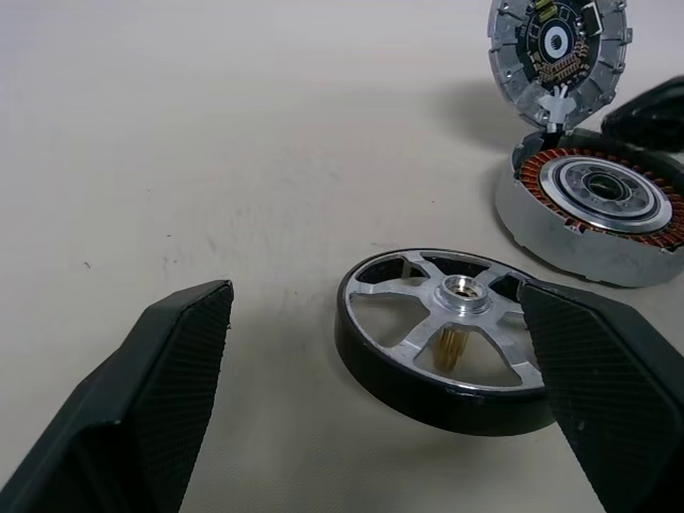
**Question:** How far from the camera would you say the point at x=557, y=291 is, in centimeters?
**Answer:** Estimated at 8.8cm.

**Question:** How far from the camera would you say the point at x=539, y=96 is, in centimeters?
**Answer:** Estimated at 21.6cm.

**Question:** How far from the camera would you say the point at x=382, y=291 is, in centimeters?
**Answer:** Estimated at 14.9cm.

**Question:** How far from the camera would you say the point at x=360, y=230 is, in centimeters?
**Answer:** Estimated at 20.0cm.

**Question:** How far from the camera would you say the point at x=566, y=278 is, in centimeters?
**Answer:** Estimated at 18.5cm.

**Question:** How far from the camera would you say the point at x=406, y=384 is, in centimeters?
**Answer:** Estimated at 11.7cm.

